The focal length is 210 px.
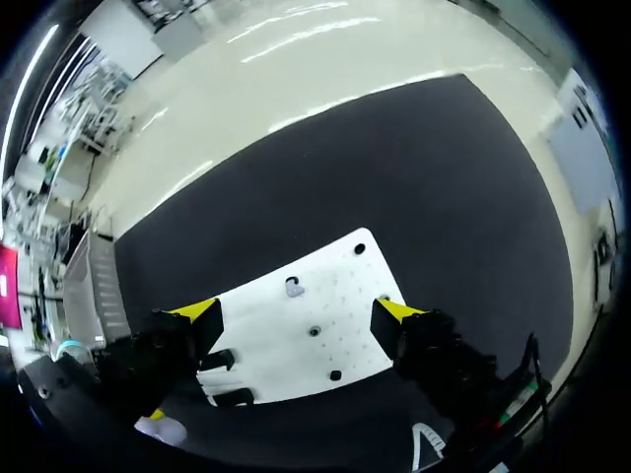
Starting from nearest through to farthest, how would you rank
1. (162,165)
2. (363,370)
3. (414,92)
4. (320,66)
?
(363,370) → (414,92) → (320,66) → (162,165)

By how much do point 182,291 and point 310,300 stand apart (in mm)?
187

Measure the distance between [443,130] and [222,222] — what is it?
0.342m

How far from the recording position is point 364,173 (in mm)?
240

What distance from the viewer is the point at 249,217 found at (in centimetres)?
26.0

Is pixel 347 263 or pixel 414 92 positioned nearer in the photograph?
pixel 347 263

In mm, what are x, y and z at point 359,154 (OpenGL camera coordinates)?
(71, 97, -248)

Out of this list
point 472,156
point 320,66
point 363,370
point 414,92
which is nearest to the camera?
point 363,370

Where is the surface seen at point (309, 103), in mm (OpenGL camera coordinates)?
(9, 203, -291)

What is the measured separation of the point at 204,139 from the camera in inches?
12.67

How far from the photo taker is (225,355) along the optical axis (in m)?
0.195

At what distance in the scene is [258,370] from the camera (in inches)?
8.16

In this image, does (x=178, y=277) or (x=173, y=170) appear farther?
(x=173, y=170)

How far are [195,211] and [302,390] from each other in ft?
0.935

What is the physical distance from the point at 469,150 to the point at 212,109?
0.460 m

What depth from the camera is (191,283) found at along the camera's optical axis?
25.7 centimetres

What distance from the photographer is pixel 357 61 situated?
30.3cm

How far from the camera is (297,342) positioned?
208 mm

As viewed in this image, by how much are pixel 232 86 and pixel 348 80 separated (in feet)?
0.802

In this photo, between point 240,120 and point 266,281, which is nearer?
point 266,281

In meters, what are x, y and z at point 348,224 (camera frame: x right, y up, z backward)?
(0.050, 0.007, -0.230)

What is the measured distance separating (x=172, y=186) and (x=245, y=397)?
34.8cm

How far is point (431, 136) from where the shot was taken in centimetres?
23.0
